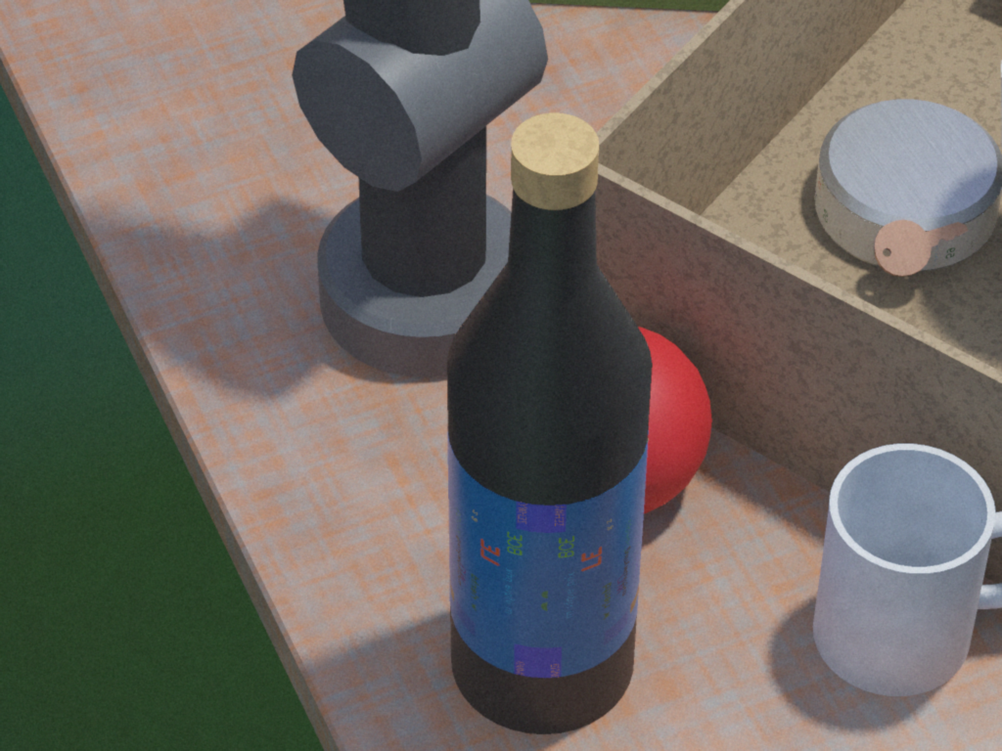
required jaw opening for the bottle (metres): 0.07
